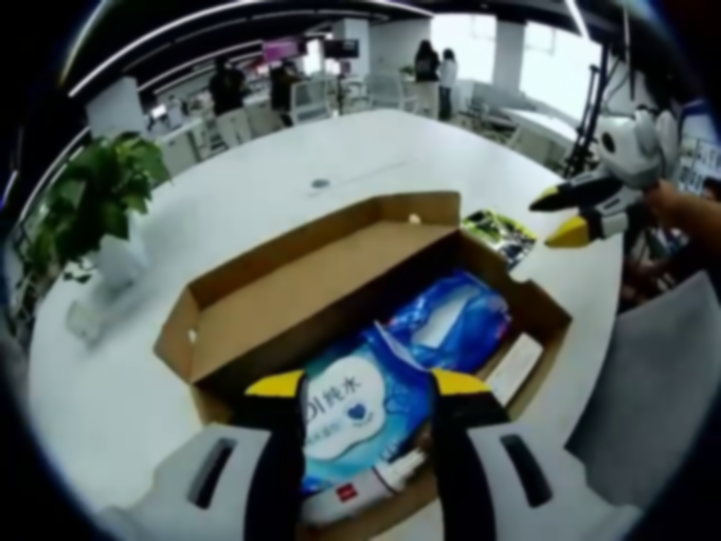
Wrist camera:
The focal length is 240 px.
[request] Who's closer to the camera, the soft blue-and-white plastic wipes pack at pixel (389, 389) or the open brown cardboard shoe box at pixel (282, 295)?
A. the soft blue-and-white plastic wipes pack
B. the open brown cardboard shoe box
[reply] A
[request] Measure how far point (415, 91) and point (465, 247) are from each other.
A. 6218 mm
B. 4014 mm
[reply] B
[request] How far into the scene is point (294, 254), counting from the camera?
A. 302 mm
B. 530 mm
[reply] A
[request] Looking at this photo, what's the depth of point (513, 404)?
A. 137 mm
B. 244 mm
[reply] A
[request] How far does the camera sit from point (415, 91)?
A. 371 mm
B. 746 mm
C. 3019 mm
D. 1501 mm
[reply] C
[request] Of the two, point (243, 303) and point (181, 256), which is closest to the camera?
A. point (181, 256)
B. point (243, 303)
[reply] B
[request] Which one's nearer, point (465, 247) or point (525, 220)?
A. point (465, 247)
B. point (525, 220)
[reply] A
